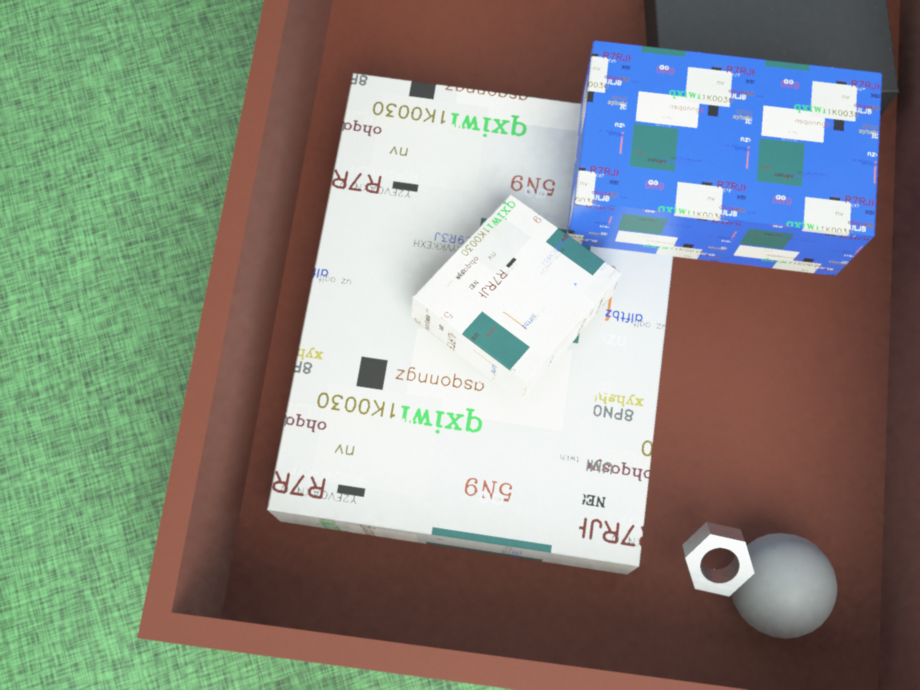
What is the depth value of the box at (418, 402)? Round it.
26 inches

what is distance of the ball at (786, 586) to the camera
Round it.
25 inches

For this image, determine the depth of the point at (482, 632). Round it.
27 inches

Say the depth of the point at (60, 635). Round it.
27 inches

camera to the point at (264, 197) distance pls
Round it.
26 inches

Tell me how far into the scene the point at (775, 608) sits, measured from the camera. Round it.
25 inches

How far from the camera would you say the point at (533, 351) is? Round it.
25 inches

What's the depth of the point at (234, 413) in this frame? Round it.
26 inches

